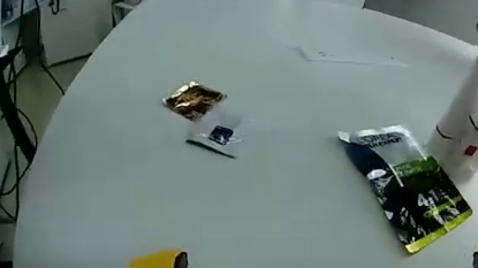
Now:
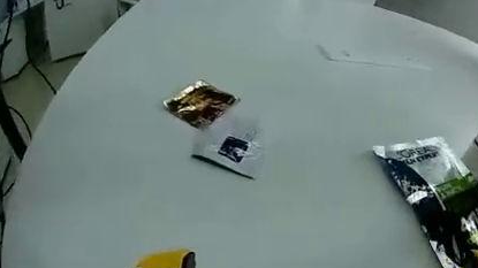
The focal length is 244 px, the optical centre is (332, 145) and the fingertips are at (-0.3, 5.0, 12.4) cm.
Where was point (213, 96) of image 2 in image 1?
[204, 93]
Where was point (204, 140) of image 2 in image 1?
[196, 130]
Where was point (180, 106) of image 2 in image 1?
[176, 102]
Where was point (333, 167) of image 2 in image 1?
[302, 150]
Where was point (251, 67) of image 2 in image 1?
[238, 68]
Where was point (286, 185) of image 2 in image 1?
[262, 164]
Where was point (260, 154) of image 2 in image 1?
[242, 139]
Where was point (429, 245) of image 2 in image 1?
[385, 216]
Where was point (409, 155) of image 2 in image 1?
[372, 140]
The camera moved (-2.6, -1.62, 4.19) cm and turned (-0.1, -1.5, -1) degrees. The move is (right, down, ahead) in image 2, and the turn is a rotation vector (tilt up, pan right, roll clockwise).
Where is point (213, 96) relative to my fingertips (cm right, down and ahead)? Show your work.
Match in image 1: (204, 93)
Lens distortion: too large to triangulate
Estimated depth ≈ 24.3 cm
Right of the camera ≈ -13.1 cm
Down from the camera ≈ -5.4 cm
Offset = (right, down, depth) − fingertips = (-13.1, -5.4, 24.3) − (-0.3, 5.0, 12.4) = (-12.8, -10.4, 11.9) cm
Would closing now pinch that exact spot? no
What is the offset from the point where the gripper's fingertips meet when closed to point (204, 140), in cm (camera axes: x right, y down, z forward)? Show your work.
Match in image 1: (196, 130)
Lens distortion: too large to triangulate
Estimated depth ≈ 19.7 cm
Right of the camera ≈ -11.4 cm
Down from the camera ≈ -0.4 cm
Offset = (right, down, depth) − fingertips = (-11.4, -0.4, 19.7) − (-0.3, 5.0, 12.4) = (-11.1, -5.4, 7.3) cm
Would closing now pinch that exact spot? no
